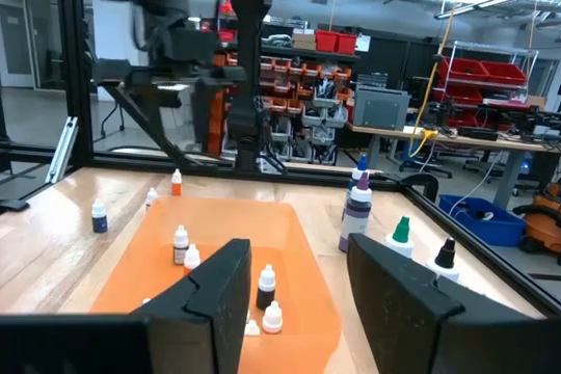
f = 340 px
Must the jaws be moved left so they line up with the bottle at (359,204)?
No
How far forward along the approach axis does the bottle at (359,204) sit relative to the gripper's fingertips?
The fingertips would draw even with the bottle at (359,204) after a forward move of 33.6 centimetres.
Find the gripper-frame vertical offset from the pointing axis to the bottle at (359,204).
In the gripper's frame, the vertical correction needed to align with the bottle at (359,204) is 13.0 centimetres down.
